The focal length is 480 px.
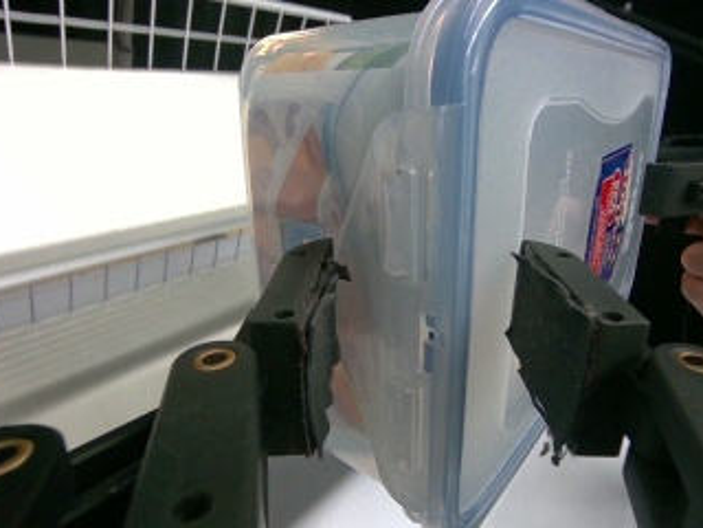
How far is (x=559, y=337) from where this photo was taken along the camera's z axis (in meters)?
0.08

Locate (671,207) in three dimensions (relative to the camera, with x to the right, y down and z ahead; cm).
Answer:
(13.9, -2.4, 19.8)

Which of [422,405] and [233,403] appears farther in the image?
[422,405]

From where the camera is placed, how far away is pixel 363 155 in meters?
0.11

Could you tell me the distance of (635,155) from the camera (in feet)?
0.69

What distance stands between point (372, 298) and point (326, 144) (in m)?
0.04

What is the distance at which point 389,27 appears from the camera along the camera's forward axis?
106mm

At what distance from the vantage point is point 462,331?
0.10 m

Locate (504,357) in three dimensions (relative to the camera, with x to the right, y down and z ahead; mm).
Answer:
(43, 26, 132)

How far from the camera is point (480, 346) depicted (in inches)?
4.33

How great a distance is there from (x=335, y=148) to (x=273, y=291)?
0.151ft

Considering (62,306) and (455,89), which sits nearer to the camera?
(455,89)

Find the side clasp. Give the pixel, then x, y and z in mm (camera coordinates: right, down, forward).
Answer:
[400,287], at (11, 5, 105)

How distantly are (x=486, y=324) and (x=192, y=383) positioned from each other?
0.07m

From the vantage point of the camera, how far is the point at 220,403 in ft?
0.21

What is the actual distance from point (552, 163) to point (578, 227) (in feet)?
0.15

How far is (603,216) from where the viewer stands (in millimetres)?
197

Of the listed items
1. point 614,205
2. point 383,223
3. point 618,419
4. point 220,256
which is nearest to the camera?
point 618,419
